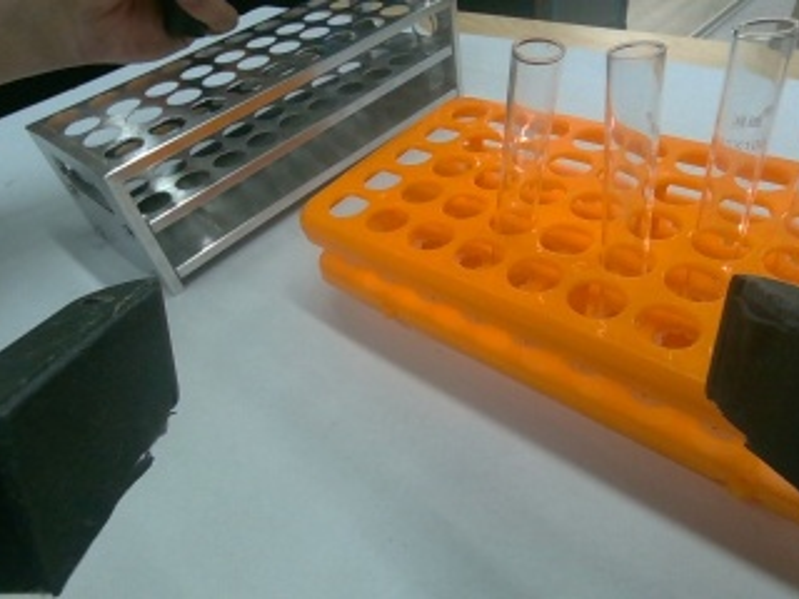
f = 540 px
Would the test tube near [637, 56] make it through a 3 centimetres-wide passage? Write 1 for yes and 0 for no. 1
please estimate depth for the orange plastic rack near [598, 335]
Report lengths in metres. About 0.16 metres.
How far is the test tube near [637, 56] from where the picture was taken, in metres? About 0.14 metres.
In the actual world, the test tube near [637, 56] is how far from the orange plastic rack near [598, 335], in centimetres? About 8 centimetres.
